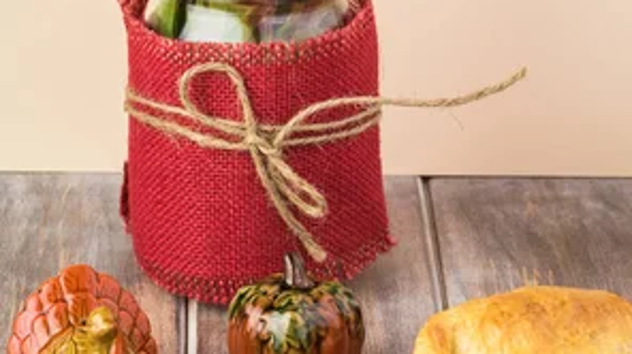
> If I'm looking through this camera, how far away is the burlap wrap on jar located at (227, 180)?
(A) 1.9 m (B) 1.3 m (C) 2.8 m (D) 4.2 m
(B) 1.3 m
